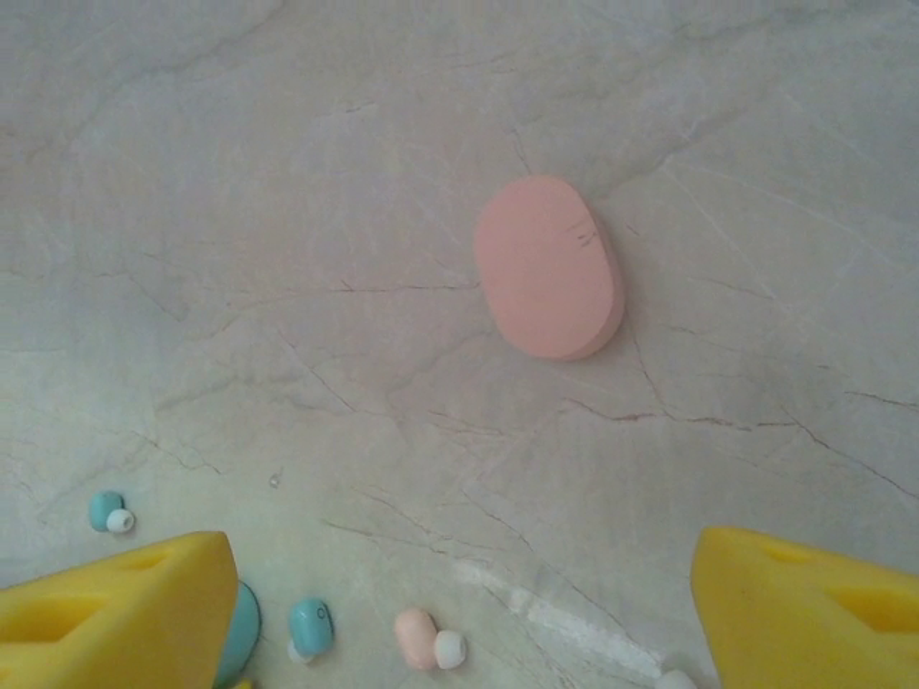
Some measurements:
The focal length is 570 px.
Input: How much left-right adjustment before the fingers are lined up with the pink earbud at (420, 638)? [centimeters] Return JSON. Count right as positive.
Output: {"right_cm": -1.4}
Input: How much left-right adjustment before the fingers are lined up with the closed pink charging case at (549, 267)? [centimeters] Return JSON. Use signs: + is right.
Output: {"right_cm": 2.7}
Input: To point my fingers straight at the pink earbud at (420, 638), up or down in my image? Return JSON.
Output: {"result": "down"}
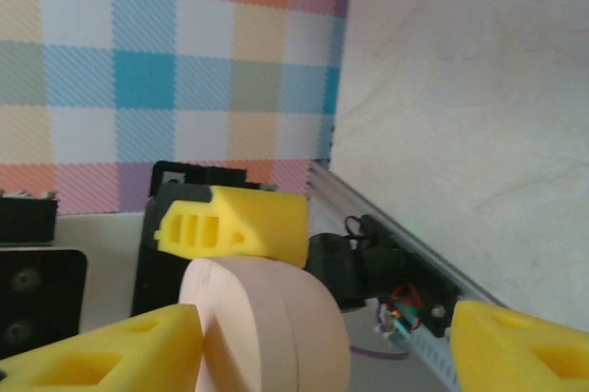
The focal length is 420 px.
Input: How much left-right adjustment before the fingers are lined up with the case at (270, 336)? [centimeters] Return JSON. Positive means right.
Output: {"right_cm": -1.1}
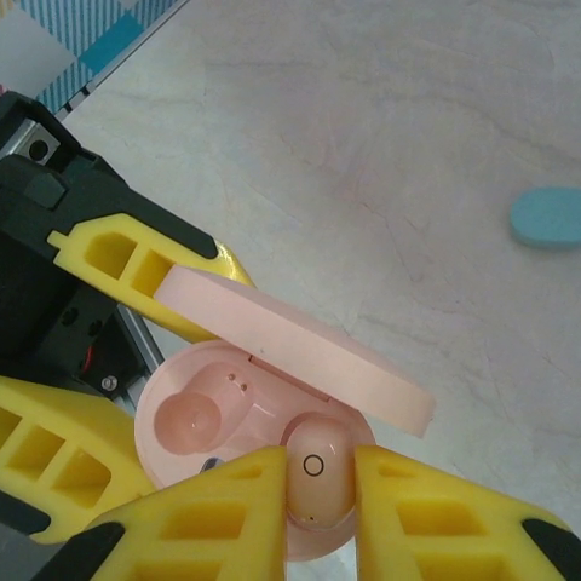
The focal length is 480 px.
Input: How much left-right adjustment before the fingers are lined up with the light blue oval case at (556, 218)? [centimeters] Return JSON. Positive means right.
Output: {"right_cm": 16.8}
